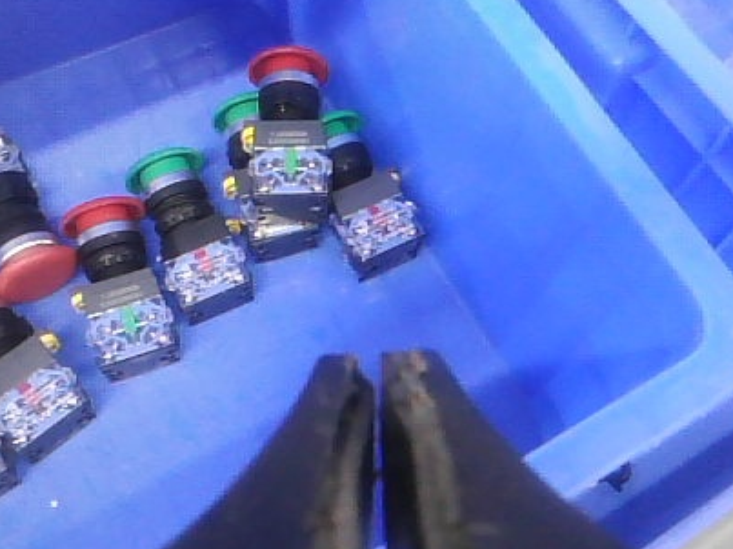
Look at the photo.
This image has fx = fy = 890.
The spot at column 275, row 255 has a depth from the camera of 16.9 inches.
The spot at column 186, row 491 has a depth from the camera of 15.4 inches.
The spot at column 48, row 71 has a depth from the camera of 18.2 inches.
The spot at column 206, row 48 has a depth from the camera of 18.9 inches.
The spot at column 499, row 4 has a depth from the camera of 11.9 inches.
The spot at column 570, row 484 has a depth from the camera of 9.5 inches.
